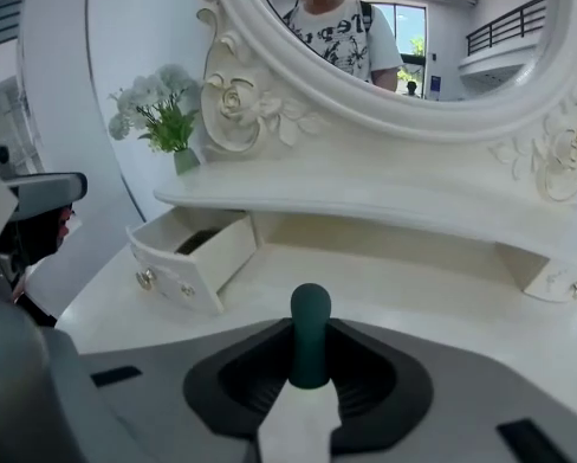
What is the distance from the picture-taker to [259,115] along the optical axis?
24.0 cm

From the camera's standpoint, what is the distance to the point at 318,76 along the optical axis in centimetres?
17.1

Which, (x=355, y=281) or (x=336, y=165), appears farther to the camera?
(x=336, y=165)

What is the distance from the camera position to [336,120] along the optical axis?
207 mm

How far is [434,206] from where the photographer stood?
0.464 ft

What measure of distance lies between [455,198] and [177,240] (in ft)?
1.299

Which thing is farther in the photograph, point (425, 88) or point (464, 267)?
point (464, 267)

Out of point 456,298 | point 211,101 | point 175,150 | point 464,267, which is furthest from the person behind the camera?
point 175,150

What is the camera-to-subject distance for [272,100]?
222 mm

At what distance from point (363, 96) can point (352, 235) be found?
0.607 feet

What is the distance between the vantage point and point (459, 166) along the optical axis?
16.8 centimetres

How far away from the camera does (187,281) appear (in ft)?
0.518

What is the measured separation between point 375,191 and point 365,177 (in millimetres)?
41

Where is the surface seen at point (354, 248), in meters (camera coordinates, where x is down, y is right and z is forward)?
(0.023, 0.090, 0.234)

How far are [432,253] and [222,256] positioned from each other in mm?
272

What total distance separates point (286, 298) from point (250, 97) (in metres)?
0.270

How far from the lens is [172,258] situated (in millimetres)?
149

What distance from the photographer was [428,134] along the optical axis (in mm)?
161

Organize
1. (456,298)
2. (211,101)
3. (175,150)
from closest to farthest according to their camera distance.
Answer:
(456,298), (211,101), (175,150)

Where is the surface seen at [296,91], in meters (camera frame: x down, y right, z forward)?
(-0.186, 0.006, 0.202)

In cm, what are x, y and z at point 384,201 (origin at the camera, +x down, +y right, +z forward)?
(-2.8, 9.1, 15.3)

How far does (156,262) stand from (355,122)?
276 mm
